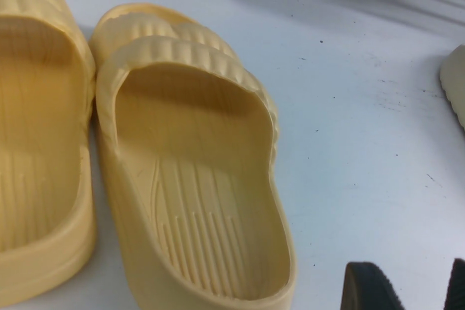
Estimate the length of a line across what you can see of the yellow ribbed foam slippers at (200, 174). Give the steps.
Actual size ≈ 9.4 cm
Edge pixels: (105, 186), (273, 165)
Apparent size = √((273 - 105)² + (186 - 165)²) = 169 px
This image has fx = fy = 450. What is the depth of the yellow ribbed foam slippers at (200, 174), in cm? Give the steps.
Distance from the camera = focal length × actual size / apparent size = 450 × 9.4 / 169 = 25.0 cm
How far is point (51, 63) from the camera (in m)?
0.27
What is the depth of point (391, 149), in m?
0.35
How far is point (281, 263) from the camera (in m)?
0.23
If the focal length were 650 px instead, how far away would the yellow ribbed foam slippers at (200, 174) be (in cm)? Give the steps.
Distance from the camera = focal length × actual size / apparent size = 650 × 9.4 / 169 = 36.2 cm
